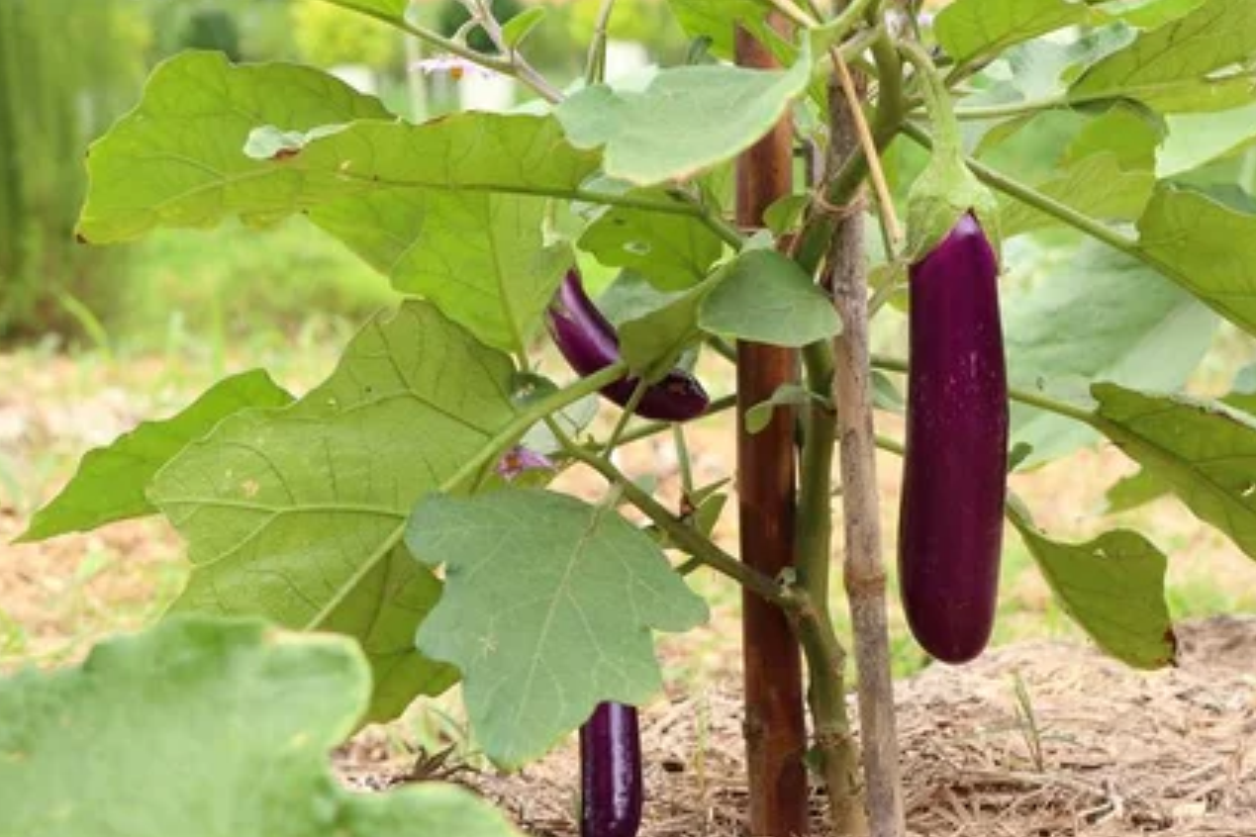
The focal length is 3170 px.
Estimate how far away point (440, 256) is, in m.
1.367
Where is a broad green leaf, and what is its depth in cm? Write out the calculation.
Position in the image: (342, 494)
Opposite edges: (259, 615), (458, 327)
Size in pixels = √((458 − 259)² + (615 − 327)²) = 350 px
Physical size ≈ 14.9 cm
Distance from the camera = focal length × physical size ÷ size in pixels = 3170 × 14.9 ÷ 350 = 135.0 cm
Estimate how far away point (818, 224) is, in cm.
132.5
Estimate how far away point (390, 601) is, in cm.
137.0
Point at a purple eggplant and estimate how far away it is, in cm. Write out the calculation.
Position in the image: (954, 446)
Opposite edges: (948, 660), (960, 221)
Size in pixels = √((960 − 948)² + (660 − 221)²) = 439 px
Physical size ≈ 17.5 cm
Distance from the camera = focal length × physical size ÷ size in pixels = 3170 × 17.5 ÷ 439 = 126.4 cm
